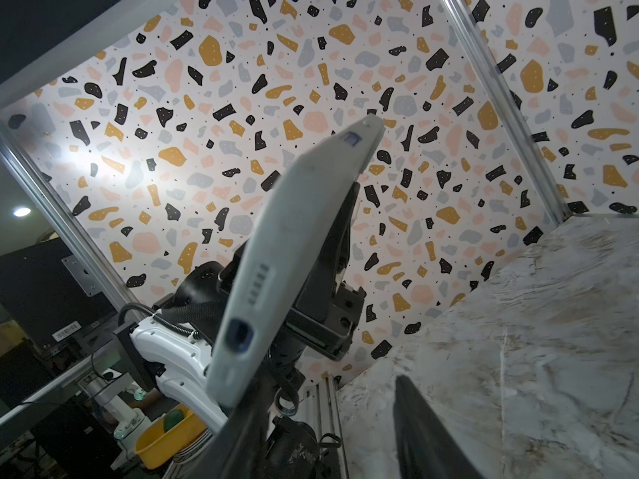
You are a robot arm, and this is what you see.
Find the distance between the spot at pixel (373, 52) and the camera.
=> Approximately 66.3 centimeters
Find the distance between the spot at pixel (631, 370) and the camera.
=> Approximately 31.2 centimeters
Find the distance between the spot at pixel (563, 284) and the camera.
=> Approximately 47.9 centimeters
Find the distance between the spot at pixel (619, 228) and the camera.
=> Approximately 50.7 centimeters
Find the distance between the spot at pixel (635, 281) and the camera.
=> Approximately 40.0 centimeters
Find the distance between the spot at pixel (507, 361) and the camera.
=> Approximately 42.7 centimeters
